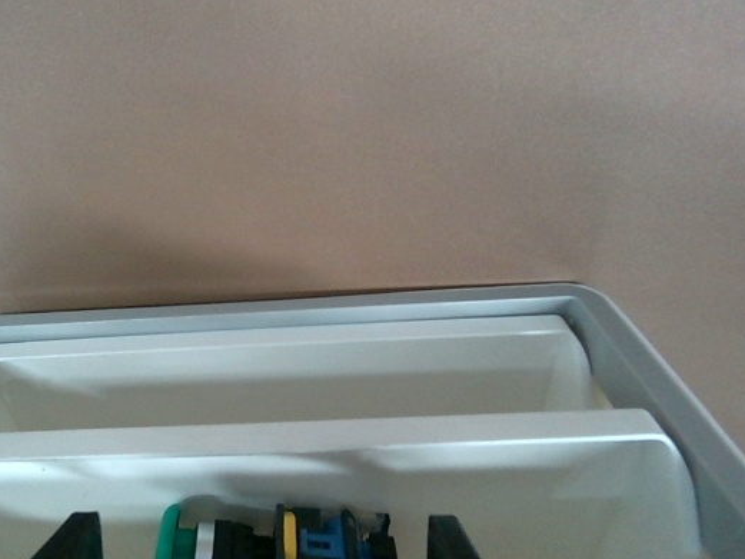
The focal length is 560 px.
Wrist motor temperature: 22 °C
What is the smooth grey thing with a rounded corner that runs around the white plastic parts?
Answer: It is the grey rim or frame around the white bins.
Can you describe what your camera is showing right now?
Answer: I see white plastic bins or trays set in a grey frame against a plain tan surface, with some small green, black, yellow and blue parts at the bottom between two dark gripper fingertips.
Is the shallow white tray-like drawer seen at 268,438 within 4.5 cm of the gripper's line of approach?
Answer: yes
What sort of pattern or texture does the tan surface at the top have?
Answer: Plain, with a fine grainy look
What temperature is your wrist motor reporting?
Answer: My wrist motor is reporting 22 °C.
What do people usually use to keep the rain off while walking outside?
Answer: An umbrella
